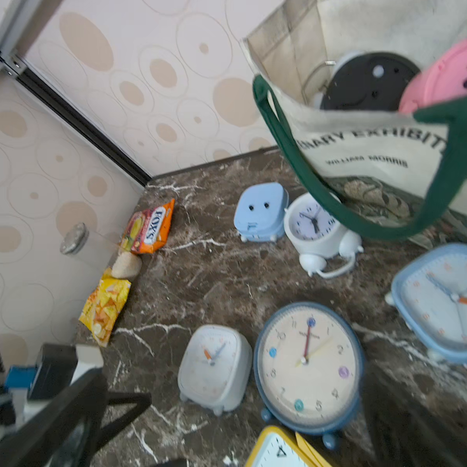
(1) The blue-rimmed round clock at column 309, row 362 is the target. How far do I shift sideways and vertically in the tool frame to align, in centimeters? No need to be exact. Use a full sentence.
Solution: The sideways and vertical offset from the gripper's axis to the blue-rimmed round clock at column 309, row 362 is 9 centimeters to the right and 16 centimeters down.
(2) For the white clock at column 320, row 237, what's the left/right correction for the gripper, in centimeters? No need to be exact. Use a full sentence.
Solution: I need to move sideways to line up with the white clock at column 320, row 237, and the move is 12 centimeters to the right.
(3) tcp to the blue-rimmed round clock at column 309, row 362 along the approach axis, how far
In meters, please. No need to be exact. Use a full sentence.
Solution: Along the gripper's pointing direction, the blue-rimmed round clock at column 309, row 362 lies ahead of the fingertips by 0.14 meters.
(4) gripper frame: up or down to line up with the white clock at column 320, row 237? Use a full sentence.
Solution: For pointing at the white clock at column 320, row 237, the required vertical shift in gripper coordinates is down.
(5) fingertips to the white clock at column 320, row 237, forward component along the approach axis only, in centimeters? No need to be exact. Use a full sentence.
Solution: Counting only the direction the gripper points, the white clock at column 320, row 237 is ahead of the jaw tips by 26 centimeters.
